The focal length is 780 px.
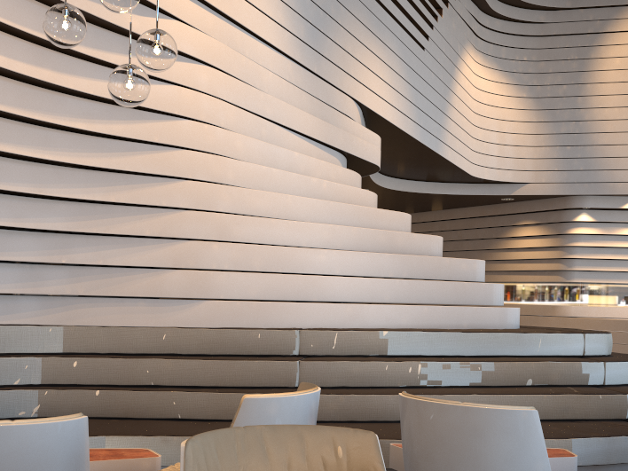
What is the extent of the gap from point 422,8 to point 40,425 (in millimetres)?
7890

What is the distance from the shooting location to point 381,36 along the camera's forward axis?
306 inches

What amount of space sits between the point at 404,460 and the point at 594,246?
32.9 ft

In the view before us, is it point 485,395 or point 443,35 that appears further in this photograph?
point 443,35

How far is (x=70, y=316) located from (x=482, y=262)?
322cm

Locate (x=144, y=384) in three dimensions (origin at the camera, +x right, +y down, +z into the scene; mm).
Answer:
(-994, 871, 4477)

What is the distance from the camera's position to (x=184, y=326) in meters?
4.68

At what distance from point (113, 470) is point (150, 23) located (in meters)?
2.46

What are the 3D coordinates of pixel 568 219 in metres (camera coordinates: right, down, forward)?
(3.80, -0.22, 12.11)

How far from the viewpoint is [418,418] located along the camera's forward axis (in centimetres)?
284

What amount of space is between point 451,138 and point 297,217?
5334 millimetres

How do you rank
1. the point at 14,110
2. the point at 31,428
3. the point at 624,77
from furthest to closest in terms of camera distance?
the point at 624,77 → the point at 14,110 → the point at 31,428

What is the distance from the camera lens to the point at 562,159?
1184 cm

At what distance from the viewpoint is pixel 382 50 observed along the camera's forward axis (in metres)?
7.80

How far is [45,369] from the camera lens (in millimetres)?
4349

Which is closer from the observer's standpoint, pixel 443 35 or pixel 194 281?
pixel 194 281

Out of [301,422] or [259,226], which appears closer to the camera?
[301,422]

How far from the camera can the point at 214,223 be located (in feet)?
15.7

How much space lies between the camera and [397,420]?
15.3 ft

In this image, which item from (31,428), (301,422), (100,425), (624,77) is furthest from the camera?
(624,77)

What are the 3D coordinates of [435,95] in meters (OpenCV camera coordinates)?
(1.43, -1.65, 9.57)

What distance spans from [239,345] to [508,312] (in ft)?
7.36

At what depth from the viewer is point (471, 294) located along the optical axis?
5916mm
